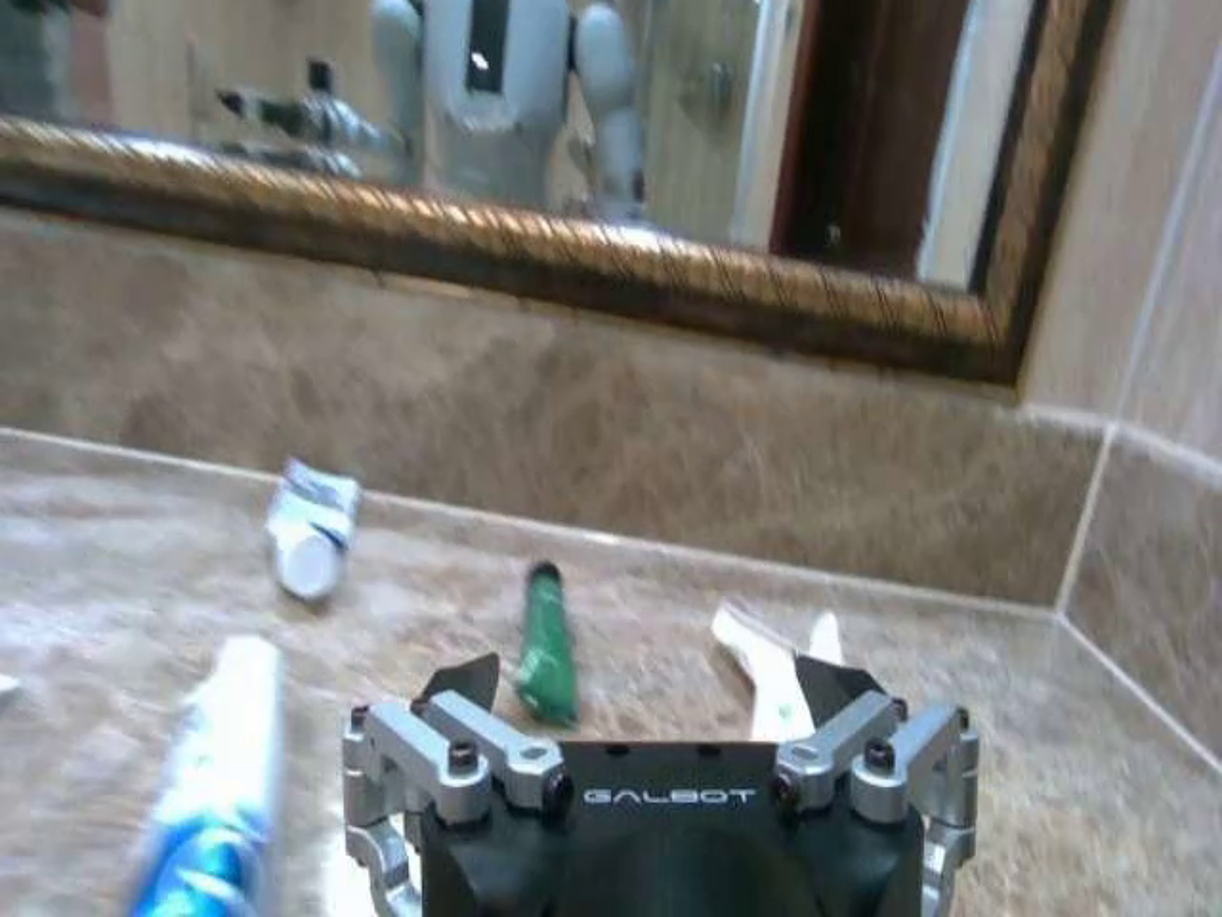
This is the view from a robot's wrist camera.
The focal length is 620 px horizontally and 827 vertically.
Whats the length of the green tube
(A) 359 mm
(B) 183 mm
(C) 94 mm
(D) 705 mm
C
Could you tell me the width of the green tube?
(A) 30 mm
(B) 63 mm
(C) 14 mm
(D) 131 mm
A
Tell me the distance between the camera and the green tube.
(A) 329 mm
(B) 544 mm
A
